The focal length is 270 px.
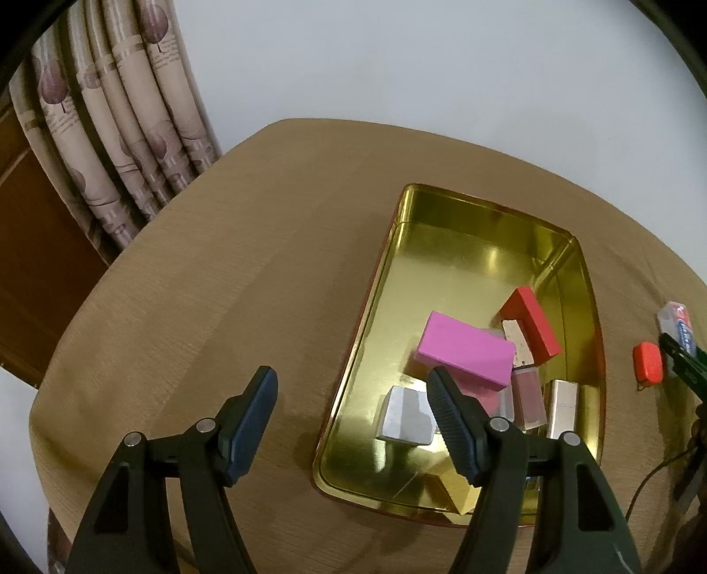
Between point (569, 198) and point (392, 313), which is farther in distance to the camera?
point (569, 198)

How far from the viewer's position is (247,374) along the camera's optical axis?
0.576 feet

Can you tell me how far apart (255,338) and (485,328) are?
0.551 ft

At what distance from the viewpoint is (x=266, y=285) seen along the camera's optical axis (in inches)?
8.55

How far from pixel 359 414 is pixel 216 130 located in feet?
2.484

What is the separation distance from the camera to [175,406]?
0.162m

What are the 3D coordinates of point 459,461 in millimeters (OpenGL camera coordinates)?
(33, -49, -69)

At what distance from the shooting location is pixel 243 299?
21.1 cm

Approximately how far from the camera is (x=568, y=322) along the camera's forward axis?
0.570 ft

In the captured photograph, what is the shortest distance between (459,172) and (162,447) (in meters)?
0.372

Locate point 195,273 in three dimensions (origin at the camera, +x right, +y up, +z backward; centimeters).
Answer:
(-15.1, 2.6, -23.0)

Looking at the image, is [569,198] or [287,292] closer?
[287,292]

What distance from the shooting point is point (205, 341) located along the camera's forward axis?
19.1 cm

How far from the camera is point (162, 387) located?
0.558 ft

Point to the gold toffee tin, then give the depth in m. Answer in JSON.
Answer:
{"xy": [442, 212], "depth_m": 0.221}

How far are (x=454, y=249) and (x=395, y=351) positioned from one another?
11.0 centimetres

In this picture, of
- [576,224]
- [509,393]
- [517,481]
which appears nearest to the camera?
[517,481]

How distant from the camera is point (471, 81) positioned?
10.85 inches
